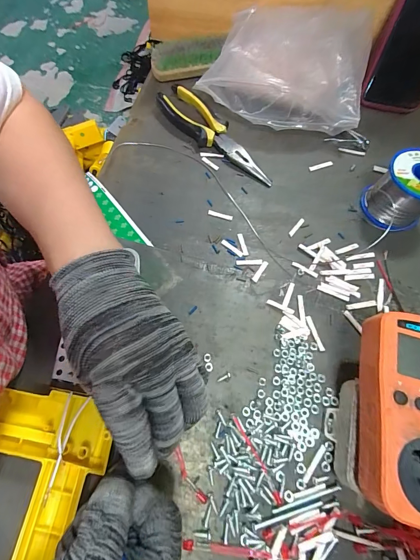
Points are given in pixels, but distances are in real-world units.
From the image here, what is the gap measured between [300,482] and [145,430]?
159mm

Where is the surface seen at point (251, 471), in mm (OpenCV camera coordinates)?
(30, 148, 278)

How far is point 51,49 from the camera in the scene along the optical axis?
1.558m

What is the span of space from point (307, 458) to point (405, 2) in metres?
0.524

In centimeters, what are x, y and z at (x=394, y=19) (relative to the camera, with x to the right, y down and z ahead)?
(23.7, -34.1, 37.7)

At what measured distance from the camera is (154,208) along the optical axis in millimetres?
355

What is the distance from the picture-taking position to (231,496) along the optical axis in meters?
0.274

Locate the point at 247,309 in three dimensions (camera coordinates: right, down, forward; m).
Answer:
(0.035, 0.025, 0.325)

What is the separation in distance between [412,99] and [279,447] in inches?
18.48

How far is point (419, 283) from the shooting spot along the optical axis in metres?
0.354

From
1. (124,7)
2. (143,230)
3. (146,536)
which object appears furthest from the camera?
(124,7)

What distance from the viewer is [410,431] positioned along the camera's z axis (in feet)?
0.762

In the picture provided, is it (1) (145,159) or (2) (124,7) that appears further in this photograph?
(2) (124,7)

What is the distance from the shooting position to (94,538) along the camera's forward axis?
0.174 meters

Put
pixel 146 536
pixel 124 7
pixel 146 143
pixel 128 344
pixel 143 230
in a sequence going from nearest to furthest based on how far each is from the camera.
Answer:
1. pixel 128 344
2. pixel 146 536
3. pixel 143 230
4. pixel 146 143
5. pixel 124 7

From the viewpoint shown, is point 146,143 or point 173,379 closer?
point 173,379

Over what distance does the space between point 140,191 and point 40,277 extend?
7.12 inches

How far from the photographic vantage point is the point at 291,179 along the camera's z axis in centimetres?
38.5

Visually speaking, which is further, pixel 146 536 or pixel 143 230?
pixel 143 230

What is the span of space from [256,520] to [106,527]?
137mm

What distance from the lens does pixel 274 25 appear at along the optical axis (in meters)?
0.364

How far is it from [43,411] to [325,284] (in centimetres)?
29.4

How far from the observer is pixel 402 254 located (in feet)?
1.181
